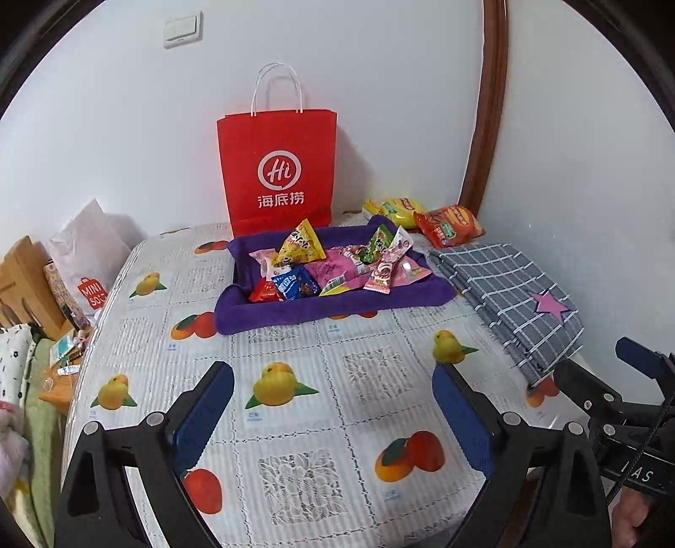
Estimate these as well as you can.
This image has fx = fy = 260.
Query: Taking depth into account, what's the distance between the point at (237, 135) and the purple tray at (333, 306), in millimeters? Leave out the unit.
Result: 350
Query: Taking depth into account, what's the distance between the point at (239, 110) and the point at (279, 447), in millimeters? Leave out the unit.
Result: 615
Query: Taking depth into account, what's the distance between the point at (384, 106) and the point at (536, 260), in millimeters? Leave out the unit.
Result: 559
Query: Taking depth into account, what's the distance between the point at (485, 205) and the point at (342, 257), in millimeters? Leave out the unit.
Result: 593
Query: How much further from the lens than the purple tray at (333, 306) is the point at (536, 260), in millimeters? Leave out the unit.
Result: 163
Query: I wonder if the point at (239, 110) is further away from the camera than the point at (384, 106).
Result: no
